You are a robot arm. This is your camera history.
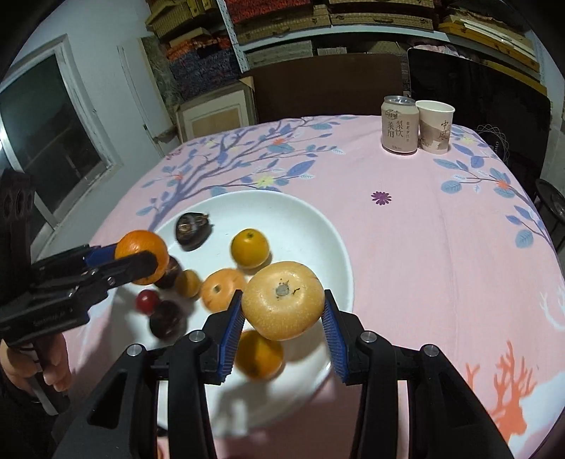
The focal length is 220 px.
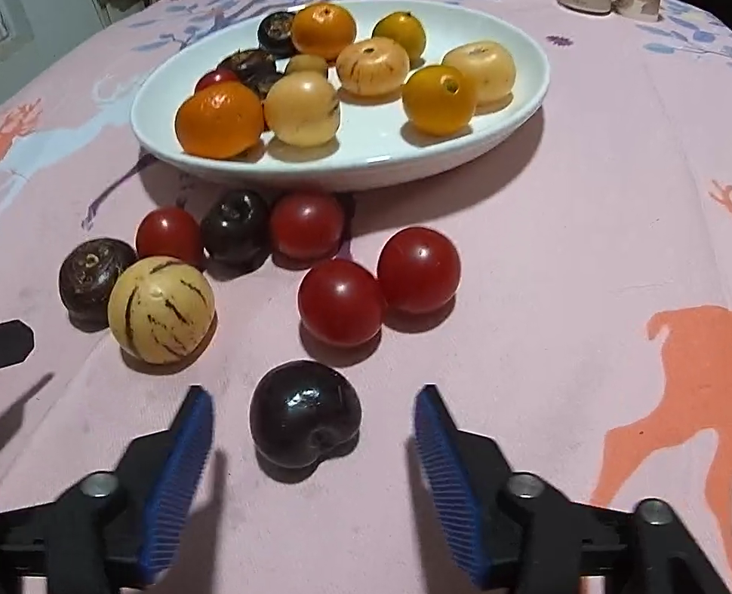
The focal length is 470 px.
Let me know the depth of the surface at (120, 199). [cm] The range from the camera to the surface at (120, 199) is 23.5 cm.
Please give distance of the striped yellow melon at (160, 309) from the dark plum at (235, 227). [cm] The real-world distance between the striped yellow melon at (160, 309) and the dark plum at (235, 227) is approximately 5.0 cm.
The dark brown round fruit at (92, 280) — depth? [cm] The dark brown round fruit at (92, 280) is at a depth of 17.0 cm.
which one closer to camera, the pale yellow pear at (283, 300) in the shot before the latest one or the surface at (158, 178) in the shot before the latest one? In the depth comparison of the pale yellow pear at (283, 300) in the shot before the latest one and the surface at (158, 178) in the shot before the latest one, the closer one is the pale yellow pear at (283, 300) in the shot before the latest one.
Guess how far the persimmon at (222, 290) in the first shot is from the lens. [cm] The estimated depth of the persimmon at (222, 290) in the first shot from the camera is 16.9 cm.
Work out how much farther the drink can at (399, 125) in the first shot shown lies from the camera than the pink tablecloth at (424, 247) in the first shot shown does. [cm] The drink can at (399, 125) in the first shot shown is more remote from the camera than the pink tablecloth at (424, 247) in the first shot shown by 8.0 cm.
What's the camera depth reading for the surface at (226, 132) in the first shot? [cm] Seen from the camera, the surface at (226, 132) in the first shot lies at a depth of 55.5 cm.
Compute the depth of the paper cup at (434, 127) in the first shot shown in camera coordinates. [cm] The paper cup at (434, 127) in the first shot shown appears at a camera distance of 25.3 cm.
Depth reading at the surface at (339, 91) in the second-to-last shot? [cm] The photo places the surface at (339, 91) in the second-to-last shot at a depth of 93.4 cm.
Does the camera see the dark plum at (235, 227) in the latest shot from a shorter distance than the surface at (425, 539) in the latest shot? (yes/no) No
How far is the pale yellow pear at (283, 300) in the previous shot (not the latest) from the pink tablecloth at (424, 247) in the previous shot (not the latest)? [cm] The vector from the pale yellow pear at (283, 300) in the previous shot (not the latest) to the pink tablecloth at (424, 247) in the previous shot (not the latest) has a length of 17.0 cm.
